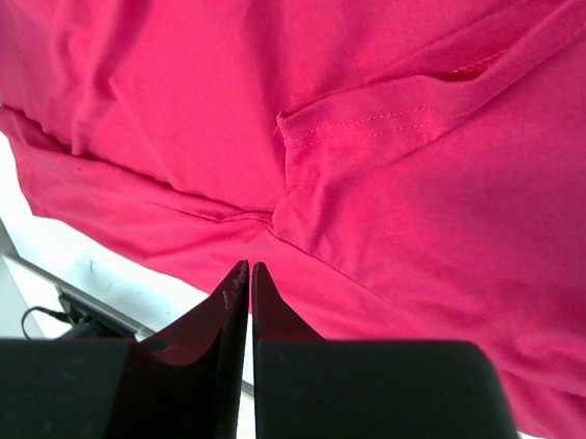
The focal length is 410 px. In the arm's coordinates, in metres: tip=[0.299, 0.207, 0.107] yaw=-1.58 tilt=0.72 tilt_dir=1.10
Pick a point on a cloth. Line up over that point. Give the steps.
Cloth: pixel (374, 133)
Spot straight below the gripper: (360, 183)
Gap right in the image ≈ 0.005 m
Gap up in the image ≈ 0.028 m
Image right, in the arm's axes = (cos(yaw), sin(yaw)) = (cos(-1.58), sin(-1.58)) = (-0.009, -1.000)
Image up, in the arm's axes = (-sin(yaw), cos(yaw)) = (1.000, -0.009)
Move = gap right · image right + gap up · image up = 0.005 · (-0.009, -1.000) + 0.028 · (1.000, -0.009) = (0.028, -0.005) m
New position = tip + move = (0.299, 0.207) + (0.028, -0.005) = (0.327, 0.202) m
Length of the move = √(0.028² + (-0.005)²) = 0.028 m
Lined up before moving (within 0.02 m)? 0.028 ≥ 0.02, so no
